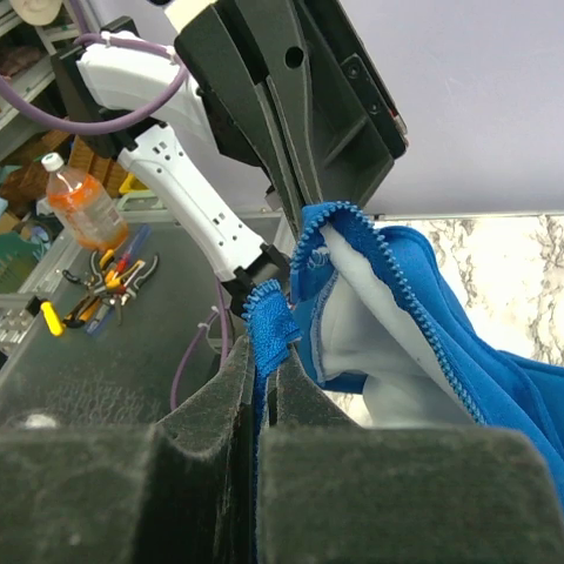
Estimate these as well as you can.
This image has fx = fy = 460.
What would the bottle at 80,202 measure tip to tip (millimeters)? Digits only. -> 195
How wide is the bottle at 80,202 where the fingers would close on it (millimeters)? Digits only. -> 98
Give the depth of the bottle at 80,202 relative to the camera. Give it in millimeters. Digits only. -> 816
